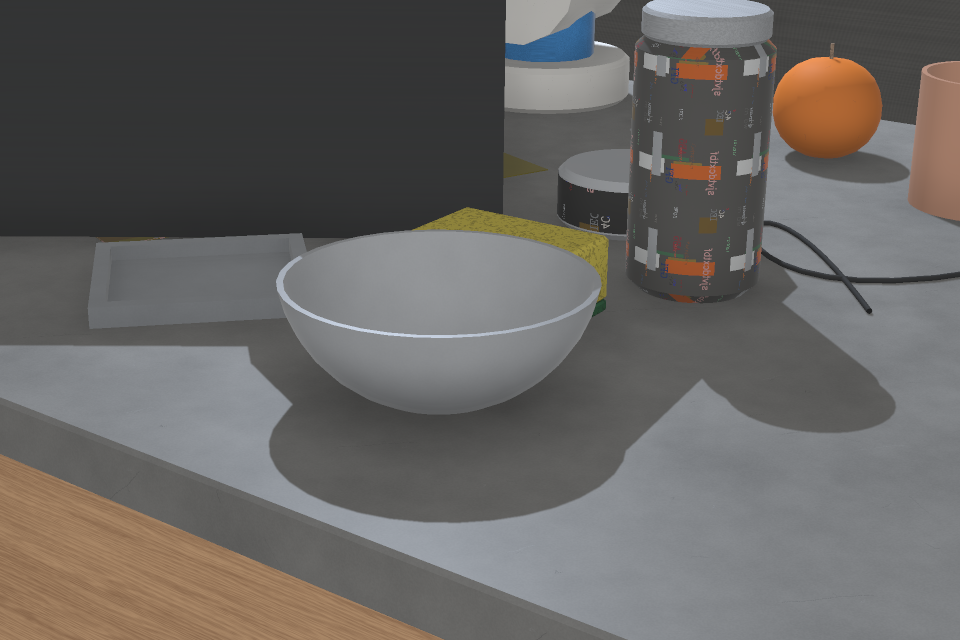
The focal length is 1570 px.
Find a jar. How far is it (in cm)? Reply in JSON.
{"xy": [699, 148], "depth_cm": 78.4}
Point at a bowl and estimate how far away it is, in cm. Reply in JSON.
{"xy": [438, 302], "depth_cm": 75.7}
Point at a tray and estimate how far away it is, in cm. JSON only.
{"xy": [189, 280], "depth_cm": 83.6}
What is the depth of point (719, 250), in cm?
80.3
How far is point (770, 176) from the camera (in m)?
1.050
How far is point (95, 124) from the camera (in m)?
0.888
